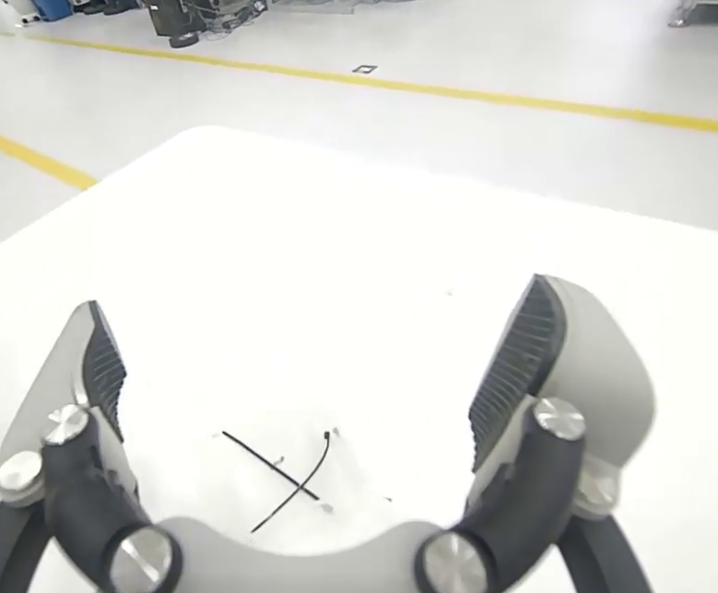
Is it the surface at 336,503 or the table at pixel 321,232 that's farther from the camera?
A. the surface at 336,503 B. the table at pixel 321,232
B
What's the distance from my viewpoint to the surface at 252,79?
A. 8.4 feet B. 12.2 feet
A
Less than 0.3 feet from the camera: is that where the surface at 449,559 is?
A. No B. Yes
B
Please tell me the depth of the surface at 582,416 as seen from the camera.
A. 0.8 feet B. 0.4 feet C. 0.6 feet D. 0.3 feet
D
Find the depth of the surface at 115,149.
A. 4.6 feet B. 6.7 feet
B
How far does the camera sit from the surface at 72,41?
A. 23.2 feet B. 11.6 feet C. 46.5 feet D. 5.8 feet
B
